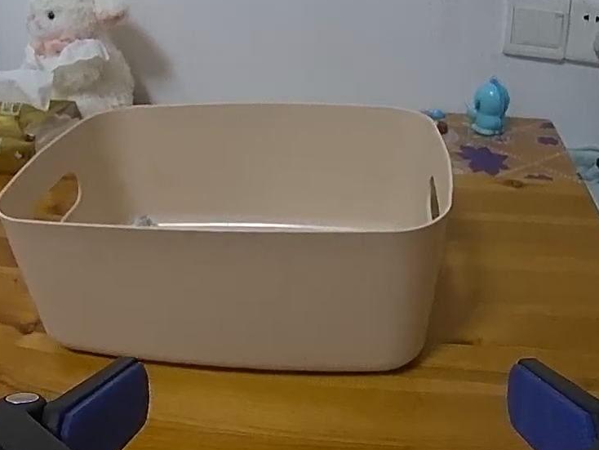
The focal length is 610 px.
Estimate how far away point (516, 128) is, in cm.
77.5
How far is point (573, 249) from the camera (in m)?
0.526
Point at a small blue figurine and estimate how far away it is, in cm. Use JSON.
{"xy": [487, 106], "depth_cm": 73.3}
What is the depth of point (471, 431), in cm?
34.9
